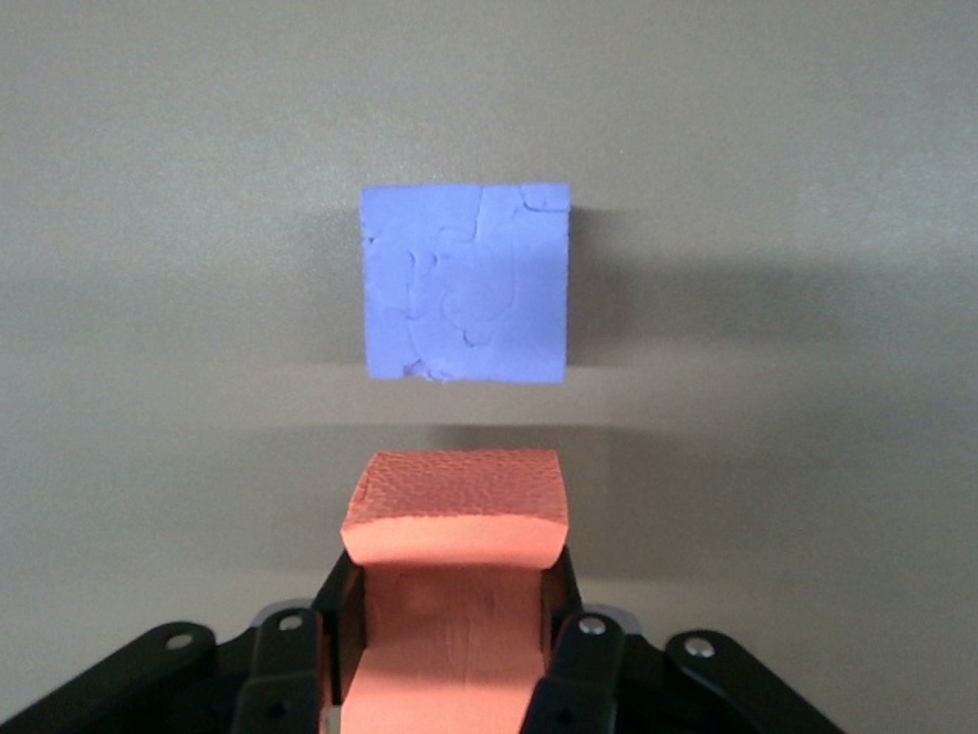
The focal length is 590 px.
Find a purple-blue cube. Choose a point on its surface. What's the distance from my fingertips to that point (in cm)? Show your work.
Where the fingertips would meet: pixel (456, 597), depth ~ 16.4 cm
Purple-blue cube: pixel (463, 259), depth ~ 17.5 cm
Forward = object depth - fingertip depth = 17.5 - 16.4 = 1.1 cm
Right of the fingertips ~ 0.1 cm
Down from the fingertips ~ -9.6 cm
Straight-line distance = sqrt(forward**2 + right**2 + down**2) = sqrt(1.1**2 + 0.1**2 + (-9.6)**2) = 9.7 cm
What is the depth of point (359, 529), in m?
0.14
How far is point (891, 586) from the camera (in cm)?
24.7
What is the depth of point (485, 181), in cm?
22.6
